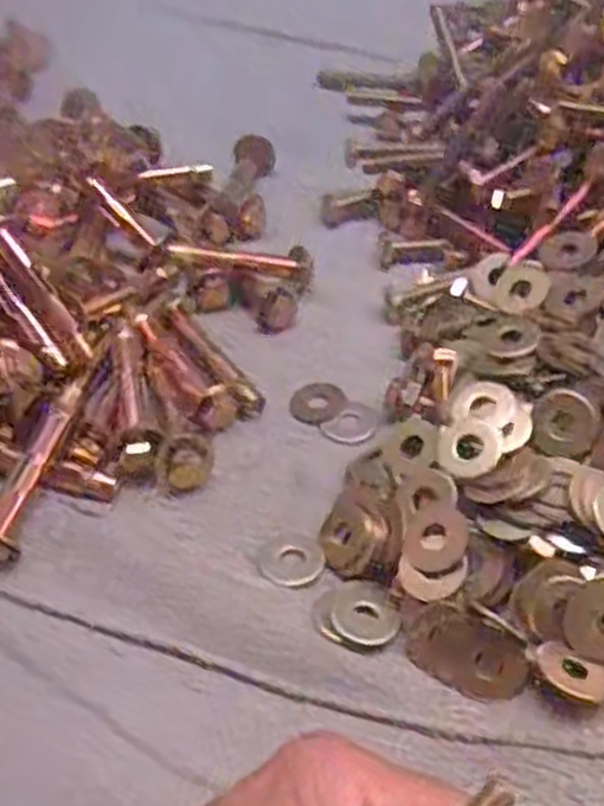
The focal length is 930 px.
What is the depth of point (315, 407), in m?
0.348
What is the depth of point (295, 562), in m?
0.299
